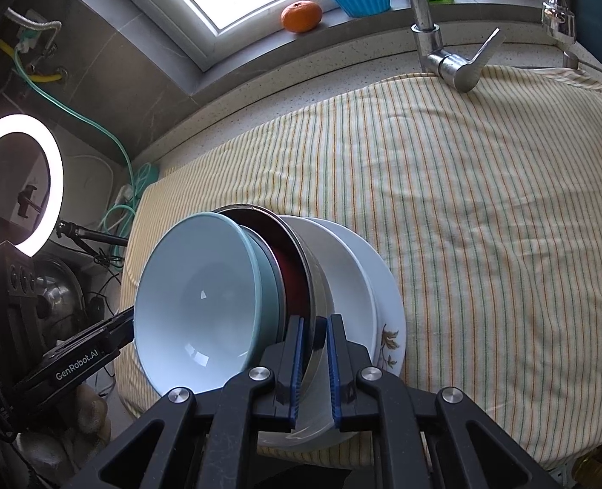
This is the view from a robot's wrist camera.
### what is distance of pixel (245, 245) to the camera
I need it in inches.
4.7

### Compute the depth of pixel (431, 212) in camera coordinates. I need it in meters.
0.206

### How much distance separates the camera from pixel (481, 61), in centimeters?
18.6

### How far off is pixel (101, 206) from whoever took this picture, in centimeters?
56.3

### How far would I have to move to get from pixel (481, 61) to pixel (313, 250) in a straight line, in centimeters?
28.2

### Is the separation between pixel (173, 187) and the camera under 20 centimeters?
No

